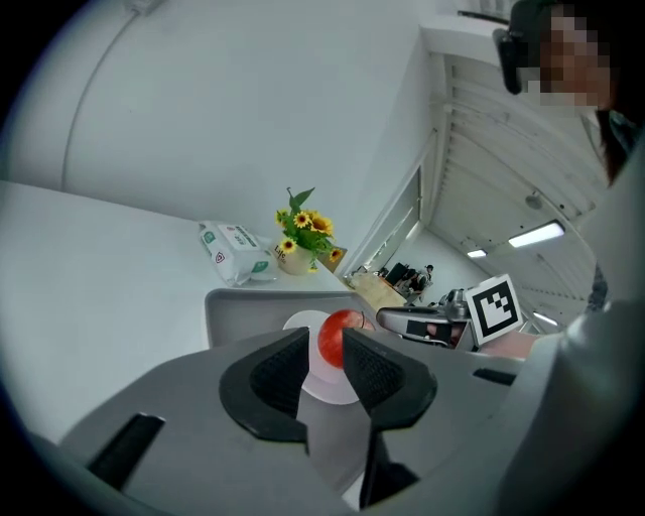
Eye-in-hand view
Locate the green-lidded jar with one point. There isn't a green-lidded jar in this view.
